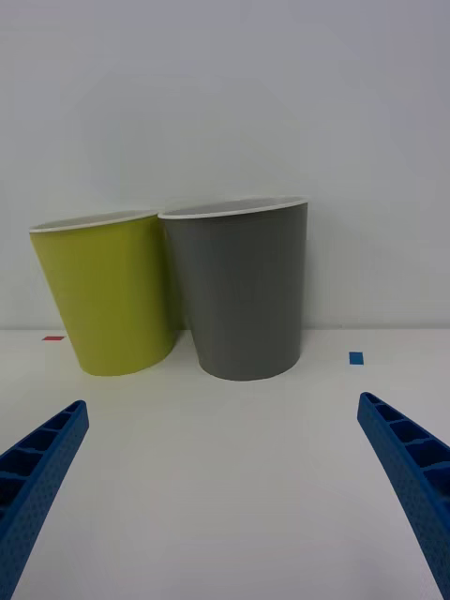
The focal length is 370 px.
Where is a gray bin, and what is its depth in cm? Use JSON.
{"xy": [241, 282], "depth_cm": 44.6}
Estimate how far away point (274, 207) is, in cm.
41.6
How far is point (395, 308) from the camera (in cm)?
60.2
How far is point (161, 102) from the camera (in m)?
0.56
